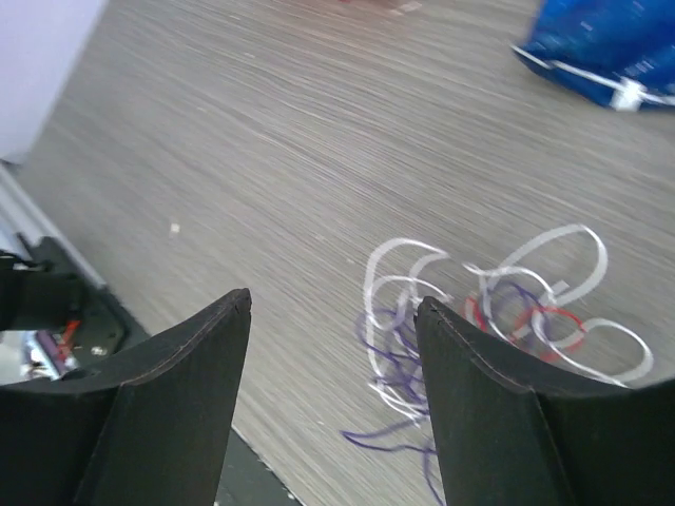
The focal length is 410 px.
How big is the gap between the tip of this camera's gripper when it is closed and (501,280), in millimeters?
164

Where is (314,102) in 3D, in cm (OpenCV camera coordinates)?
(-2.1, -13.1, 36.0)

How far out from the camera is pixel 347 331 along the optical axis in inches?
12.33

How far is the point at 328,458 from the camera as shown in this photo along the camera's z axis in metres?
0.30

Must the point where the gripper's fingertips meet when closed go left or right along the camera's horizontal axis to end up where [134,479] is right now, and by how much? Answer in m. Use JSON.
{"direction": "left", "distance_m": 0.032}

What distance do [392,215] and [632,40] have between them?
6.92 inches

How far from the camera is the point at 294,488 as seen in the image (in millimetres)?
311

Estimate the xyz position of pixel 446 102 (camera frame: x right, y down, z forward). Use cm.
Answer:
(8.0, -11.2, 30.7)

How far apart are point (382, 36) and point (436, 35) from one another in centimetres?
4.6

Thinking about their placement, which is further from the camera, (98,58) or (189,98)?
(98,58)

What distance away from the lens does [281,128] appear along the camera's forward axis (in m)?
0.37

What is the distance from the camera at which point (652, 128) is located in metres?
0.25

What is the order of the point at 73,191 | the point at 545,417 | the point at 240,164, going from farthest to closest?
the point at 73,191, the point at 240,164, the point at 545,417

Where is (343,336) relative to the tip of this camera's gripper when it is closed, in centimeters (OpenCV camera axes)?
(0.6, 4.6, 16.4)

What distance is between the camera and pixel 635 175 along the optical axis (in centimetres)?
24.7

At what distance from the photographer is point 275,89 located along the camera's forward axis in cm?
38.2

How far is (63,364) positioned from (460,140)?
46.9cm

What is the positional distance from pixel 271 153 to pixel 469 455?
1.067 ft

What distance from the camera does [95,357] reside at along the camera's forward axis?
420 millimetres

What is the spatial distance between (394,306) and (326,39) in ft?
0.80

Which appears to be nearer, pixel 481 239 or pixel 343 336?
pixel 481 239

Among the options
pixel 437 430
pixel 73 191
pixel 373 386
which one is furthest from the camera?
pixel 73 191

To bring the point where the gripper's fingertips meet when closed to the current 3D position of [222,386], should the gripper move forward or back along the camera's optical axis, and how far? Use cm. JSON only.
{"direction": "back", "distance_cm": 3.5}

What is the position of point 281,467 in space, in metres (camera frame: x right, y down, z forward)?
(-0.045, 0.167, 0.319)

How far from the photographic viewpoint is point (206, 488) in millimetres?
103

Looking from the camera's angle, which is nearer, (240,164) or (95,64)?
(240,164)

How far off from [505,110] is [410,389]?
206 millimetres
